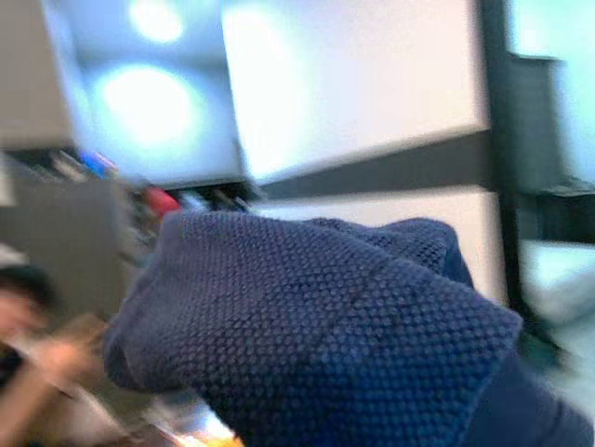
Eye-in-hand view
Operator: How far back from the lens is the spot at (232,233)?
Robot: 79mm
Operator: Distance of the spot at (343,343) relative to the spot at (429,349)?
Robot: 16mm
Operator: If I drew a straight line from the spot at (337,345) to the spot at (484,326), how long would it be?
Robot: 28mm
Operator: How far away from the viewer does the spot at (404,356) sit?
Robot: 71mm
